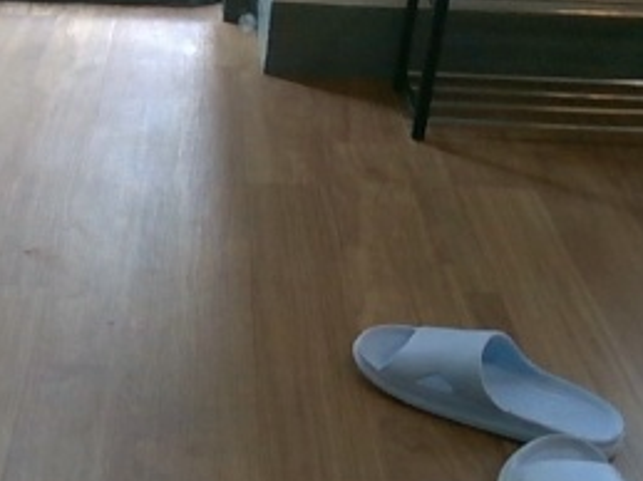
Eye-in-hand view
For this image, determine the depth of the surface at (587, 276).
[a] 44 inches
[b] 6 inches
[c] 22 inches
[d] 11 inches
a
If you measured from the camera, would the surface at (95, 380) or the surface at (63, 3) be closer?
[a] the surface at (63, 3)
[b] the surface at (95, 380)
b
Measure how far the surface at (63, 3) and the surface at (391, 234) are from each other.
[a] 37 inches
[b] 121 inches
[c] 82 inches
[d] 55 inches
a
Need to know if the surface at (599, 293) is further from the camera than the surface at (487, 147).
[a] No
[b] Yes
a
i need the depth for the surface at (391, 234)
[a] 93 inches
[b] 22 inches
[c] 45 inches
c
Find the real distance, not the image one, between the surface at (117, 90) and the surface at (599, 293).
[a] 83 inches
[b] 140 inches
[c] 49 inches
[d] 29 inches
d
